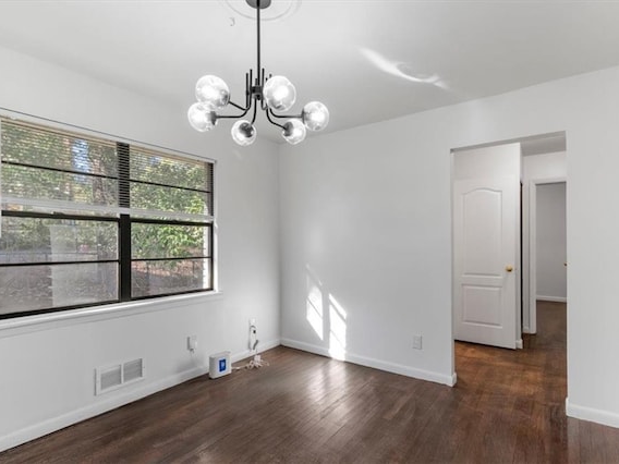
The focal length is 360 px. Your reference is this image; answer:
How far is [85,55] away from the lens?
2.52 m

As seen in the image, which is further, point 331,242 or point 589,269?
point 331,242

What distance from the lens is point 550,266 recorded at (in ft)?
25.4

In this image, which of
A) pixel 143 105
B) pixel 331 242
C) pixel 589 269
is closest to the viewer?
pixel 589 269

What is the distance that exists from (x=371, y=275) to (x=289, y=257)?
117cm

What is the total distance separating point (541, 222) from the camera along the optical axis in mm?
7910

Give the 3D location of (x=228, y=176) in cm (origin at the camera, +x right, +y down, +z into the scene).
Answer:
(-88, -60, 395)

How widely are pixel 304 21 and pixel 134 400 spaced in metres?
3.16

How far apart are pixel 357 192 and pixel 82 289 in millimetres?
2701

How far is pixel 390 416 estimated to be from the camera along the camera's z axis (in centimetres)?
273

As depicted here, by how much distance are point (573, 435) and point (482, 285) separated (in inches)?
87.3

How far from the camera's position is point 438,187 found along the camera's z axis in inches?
133

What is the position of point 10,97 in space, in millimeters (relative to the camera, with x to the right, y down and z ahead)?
(-2006, -904, 2468)

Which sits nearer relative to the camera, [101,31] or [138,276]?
[101,31]

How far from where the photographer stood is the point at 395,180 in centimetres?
365

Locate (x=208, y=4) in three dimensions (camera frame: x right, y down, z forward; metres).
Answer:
(-0.54, -1.22, 1.95)

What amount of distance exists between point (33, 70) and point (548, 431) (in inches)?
173

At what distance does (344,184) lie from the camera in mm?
4037

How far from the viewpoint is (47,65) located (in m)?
2.64

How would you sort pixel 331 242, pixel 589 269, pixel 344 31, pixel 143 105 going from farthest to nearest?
pixel 331 242 > pixel 143 105 > pixel 589 269 > pixel 344 31

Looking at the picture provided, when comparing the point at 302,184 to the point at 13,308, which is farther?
the point at 302,184

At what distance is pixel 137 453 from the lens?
2.32 m

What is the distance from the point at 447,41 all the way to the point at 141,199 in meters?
2.74
